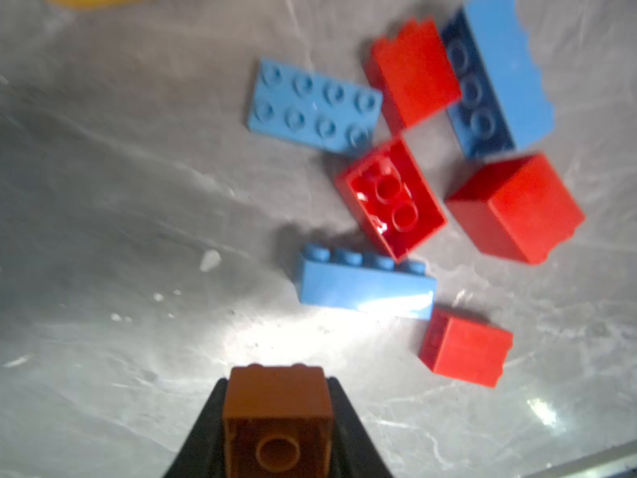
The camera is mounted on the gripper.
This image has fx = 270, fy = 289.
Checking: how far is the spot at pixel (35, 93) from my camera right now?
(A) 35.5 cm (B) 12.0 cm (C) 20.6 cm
B
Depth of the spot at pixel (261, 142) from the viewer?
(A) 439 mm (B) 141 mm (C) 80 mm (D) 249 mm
B
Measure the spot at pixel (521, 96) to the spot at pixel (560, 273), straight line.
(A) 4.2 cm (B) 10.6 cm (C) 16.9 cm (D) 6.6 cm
B
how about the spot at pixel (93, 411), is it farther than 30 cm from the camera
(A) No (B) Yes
A
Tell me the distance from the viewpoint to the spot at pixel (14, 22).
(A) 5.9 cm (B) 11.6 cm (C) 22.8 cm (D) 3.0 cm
B
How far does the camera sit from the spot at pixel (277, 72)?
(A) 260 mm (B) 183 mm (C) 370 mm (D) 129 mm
D
